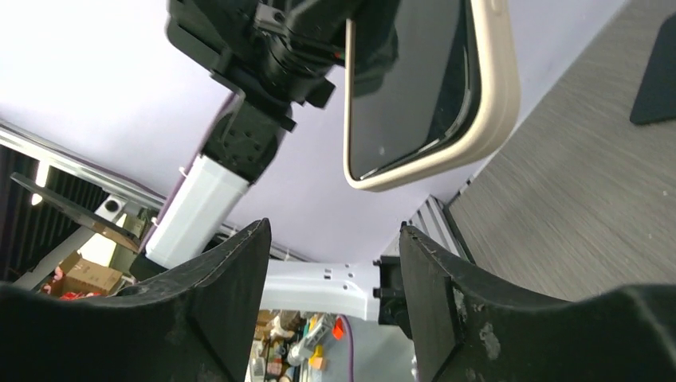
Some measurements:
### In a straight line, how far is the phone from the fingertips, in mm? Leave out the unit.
76

